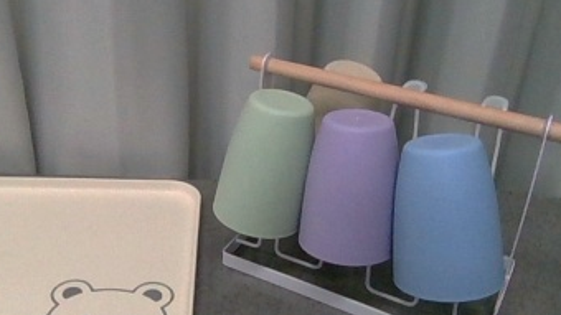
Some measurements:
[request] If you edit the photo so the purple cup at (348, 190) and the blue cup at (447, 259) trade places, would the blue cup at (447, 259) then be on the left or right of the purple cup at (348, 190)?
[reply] left
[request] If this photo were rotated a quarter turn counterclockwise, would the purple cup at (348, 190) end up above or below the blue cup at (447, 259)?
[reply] below
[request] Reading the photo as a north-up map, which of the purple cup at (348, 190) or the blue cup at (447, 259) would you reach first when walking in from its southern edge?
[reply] the blue cup
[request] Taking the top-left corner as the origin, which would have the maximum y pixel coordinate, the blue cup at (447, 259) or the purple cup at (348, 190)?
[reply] the blue cup
